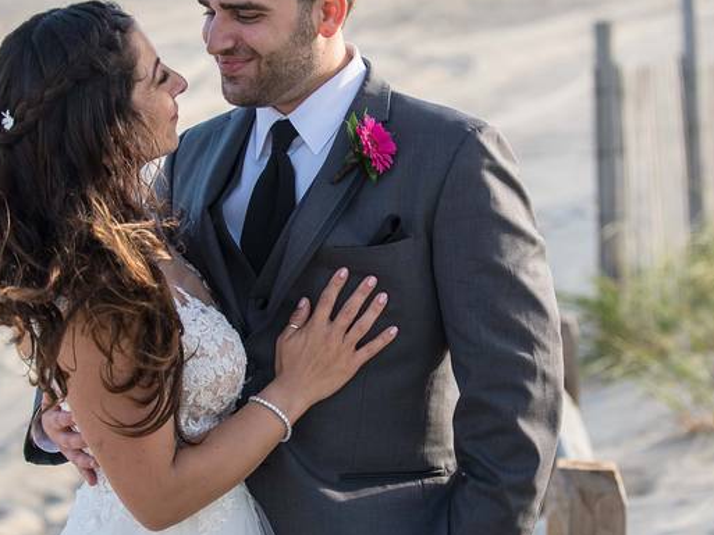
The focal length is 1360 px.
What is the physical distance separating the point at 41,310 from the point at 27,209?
0.18 metres

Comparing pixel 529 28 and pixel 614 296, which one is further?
pixel 529 28

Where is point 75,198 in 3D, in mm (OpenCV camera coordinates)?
(-457, -113, 2232)

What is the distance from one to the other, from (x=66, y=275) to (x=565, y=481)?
131 centimetres

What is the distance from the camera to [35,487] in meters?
6.25

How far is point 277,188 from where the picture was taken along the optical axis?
252 centimetres

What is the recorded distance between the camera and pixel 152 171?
8.52 ft

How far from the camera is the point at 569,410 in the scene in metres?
4.06

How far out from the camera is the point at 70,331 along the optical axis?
219 cm

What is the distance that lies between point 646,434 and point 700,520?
1.10 metres

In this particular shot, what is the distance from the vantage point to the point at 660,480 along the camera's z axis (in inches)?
198

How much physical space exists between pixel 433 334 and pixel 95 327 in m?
0.65

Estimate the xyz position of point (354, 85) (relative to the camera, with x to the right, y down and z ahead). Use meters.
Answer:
(-0.01, -0.35, 2.59)

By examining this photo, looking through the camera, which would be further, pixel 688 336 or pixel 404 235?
pixel 688 336

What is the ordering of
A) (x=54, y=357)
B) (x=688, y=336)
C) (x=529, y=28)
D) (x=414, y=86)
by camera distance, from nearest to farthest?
1. (x=54, y=357)
2. (x=688, y=336)
3. (x=414, y=86)
4. (x=529, y=28)

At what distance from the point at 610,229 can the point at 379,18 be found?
45.9 feet

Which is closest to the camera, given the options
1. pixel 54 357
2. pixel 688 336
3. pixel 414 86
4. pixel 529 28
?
pixel 54 357

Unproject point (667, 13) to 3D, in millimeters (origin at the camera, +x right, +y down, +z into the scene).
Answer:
(4717, -3872, 20525)

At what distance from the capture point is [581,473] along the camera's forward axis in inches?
118

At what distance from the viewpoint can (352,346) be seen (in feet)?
7.87

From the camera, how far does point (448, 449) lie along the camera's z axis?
2581 mm

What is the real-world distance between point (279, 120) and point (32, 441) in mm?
856

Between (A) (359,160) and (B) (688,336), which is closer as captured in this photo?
(A) (359,160)
